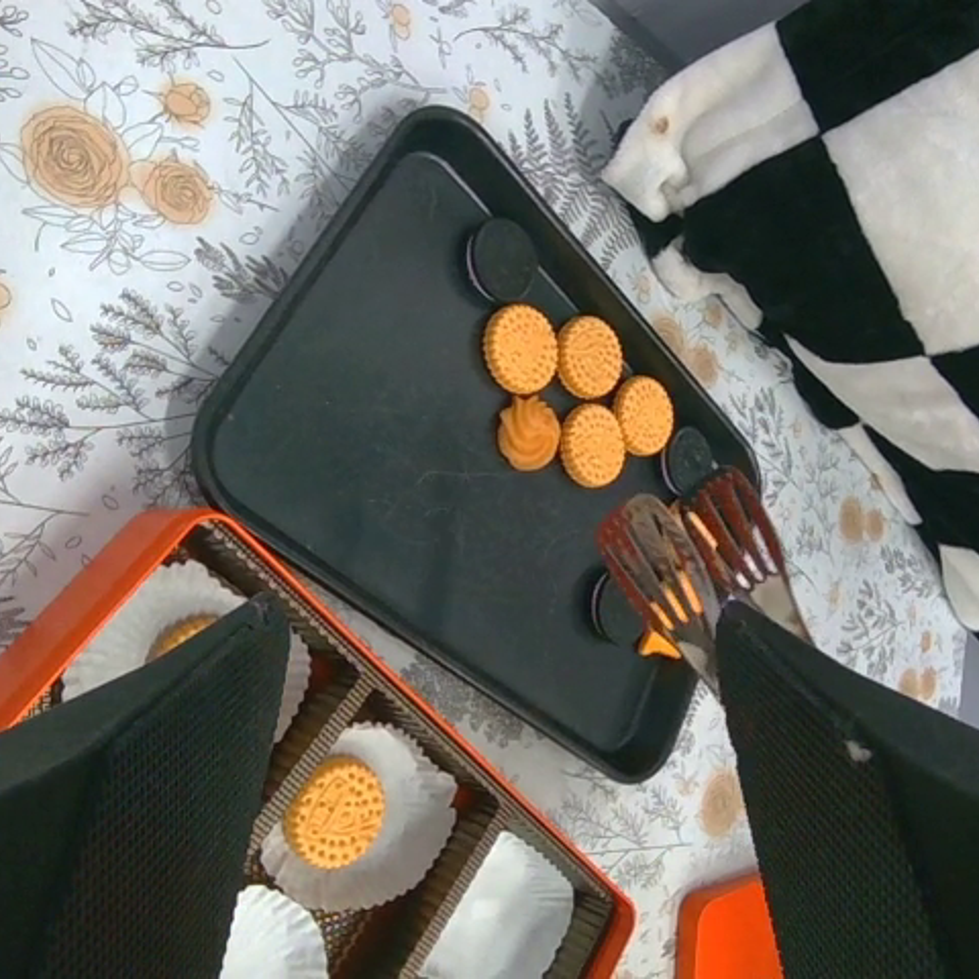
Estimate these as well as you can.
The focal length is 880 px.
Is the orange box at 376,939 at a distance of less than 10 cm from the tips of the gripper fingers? no
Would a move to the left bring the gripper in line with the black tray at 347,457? yes
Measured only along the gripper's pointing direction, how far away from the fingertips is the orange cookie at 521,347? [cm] The remaining forward travel before the fingers are even with the orange cookie at 521,347 is 28.6 cm.
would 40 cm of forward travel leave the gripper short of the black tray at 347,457 no
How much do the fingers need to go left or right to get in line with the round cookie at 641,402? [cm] The sideways correction needed to align the end effector with the round cookie at 641,402 is 7.8 cm right.
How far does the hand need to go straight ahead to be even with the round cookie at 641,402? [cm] Measured along the approach axis, the fingertips are short of the round cookie at 641,402 by 30.9 cm.
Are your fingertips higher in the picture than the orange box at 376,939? Yes.
